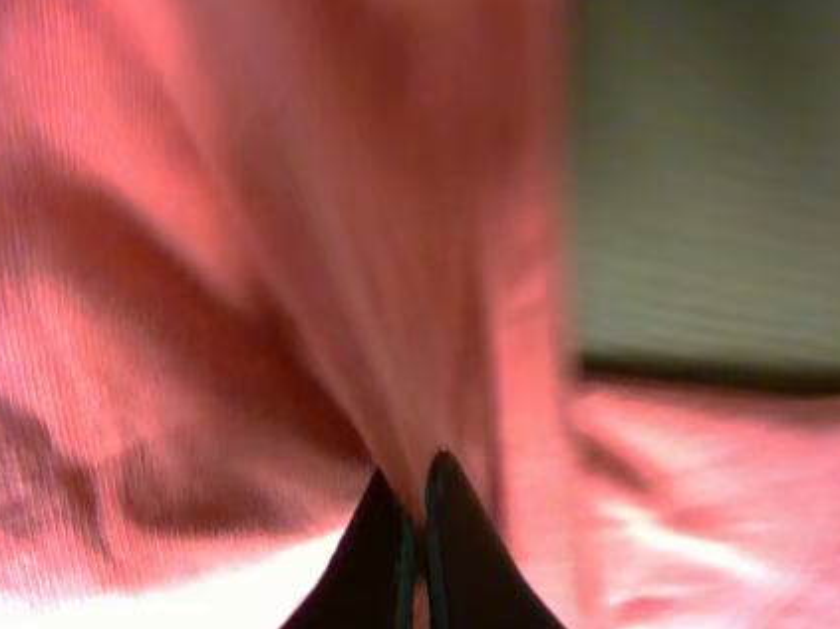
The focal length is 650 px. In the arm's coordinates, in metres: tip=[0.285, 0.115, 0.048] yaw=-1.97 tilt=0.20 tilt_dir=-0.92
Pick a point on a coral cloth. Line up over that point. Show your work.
Coral cloth: pixel (173, 135)
Going straight down, the gripper lands at: (394, 393)
Offset right in the image ≈ -0.039 m
Offset up in the image ≈ 0.052 m
Image right, in the arm's axes = (cos(yaw), sin(yaw)) = (cos(-1.97), sin(-1.97)) = (-0.389, -0.921)
Image up, in the arm's axes = (-sin(yaw), cos(yaw)) = (0.921, -0.389)
Move = offset right · image right + offset up · image up = -0.039 · (-0.389, -0.921) + 0.052 · (0.921, -0.389) = (0.063, 0.016) m
New position = tip + move = (0.285, 0.115) + (0.063, 0.016) = (0.348, 0.131) m
Length of the move = √(0.063² + 0.016²) = 0.065 m
Lined up before moving (within 0.02 m)? 0.065 ≥ 0.02, so no
